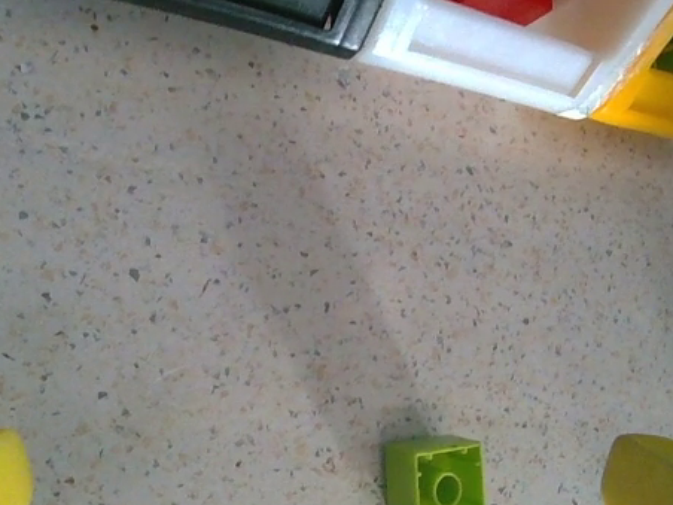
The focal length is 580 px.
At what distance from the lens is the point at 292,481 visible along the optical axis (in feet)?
0.682

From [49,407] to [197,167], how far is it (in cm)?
9.3

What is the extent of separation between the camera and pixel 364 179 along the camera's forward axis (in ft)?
0.785

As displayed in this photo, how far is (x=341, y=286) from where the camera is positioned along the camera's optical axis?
22.8 cm

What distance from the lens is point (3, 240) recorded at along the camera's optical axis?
172 millimetres

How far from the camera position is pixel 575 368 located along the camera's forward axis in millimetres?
285

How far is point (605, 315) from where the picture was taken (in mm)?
299

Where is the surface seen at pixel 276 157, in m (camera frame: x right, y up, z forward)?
(-0.023, 0.036, 0.221)

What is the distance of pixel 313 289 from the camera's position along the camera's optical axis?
0.222 meters

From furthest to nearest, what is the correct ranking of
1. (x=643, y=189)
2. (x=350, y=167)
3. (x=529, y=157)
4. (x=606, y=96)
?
1. (x=643, y=189)
2. (x=529, y=157)
3. (x=606, y=96)
4. (x=350, y=167)

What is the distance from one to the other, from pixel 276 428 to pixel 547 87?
17.8cm

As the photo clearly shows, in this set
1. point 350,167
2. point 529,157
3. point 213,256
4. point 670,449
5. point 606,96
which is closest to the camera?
point 670,449

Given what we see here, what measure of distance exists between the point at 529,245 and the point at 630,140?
0.341ft

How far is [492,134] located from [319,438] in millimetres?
161

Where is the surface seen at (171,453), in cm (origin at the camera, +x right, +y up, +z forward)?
(-5.5, -6.6, 18.9)

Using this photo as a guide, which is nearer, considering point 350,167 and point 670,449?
point 670,449

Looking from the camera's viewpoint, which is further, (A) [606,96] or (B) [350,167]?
(A) [606,96]

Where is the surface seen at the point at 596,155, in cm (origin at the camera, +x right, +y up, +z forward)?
(13.7, 5.1, 31.2)

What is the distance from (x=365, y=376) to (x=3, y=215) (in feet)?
0.460

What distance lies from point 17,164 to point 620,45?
0.776ft

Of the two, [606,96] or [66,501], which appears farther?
[606,96]

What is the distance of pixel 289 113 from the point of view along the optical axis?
8.91 inches

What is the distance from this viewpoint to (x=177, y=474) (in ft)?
0.620
